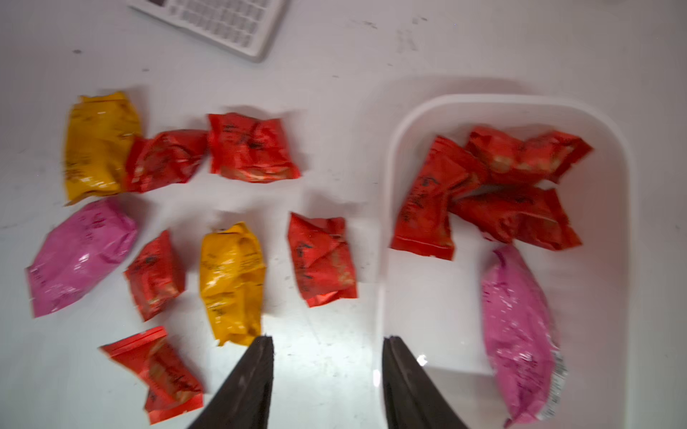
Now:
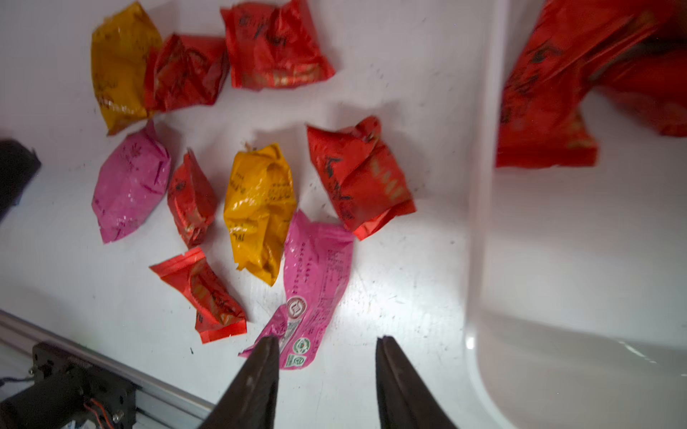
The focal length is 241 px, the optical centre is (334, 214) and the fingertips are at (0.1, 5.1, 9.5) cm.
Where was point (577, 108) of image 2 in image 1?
[446, 221]
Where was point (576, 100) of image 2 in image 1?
[444, 216]
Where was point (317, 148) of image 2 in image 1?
[294, 232]
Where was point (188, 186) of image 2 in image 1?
[163, 262]
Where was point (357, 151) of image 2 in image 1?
[325, 243]
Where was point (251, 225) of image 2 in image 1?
[229, 297]
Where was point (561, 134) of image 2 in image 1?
[436, 236]
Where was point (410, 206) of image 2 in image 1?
[354, 293]
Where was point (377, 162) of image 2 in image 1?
[337, 254]
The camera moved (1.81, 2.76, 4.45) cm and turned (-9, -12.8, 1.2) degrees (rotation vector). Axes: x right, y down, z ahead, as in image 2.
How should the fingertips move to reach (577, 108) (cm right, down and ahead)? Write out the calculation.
Match in image 1: (446, 221)
Lens distortion: small, but non-square pixels can throw off triangulation
Depth ≈ 13.5 cm
Right of the camera ≈ 13.7 cm
Down from the camera ≈ -5.6 cm
Offset = (right, down, depth) - fingertips = (13.7, -5.6, 13.5) - (0.1, 5.1, 9.5) = (13.6, -10.7, 4.0) cm
Would closing now pinch that exact spot? no
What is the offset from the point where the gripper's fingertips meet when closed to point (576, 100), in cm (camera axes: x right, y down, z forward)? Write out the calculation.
Match in image 1: (444, 216)
Lens distortion: small, but non-square pixels can throw off triangulation
Depth ≈ 13.4 cm
Right of the camera ≈ 13.6 cm
Down from the camera ≈ -5.9 cm
Offset = (right, down, depth) - fingertips = (13.6, -5.9, 13.4) - (0.1, 5.1, 9.5) = (13.5, -11.0, 3.9) cm
Would closing now pinch that exact spot? no
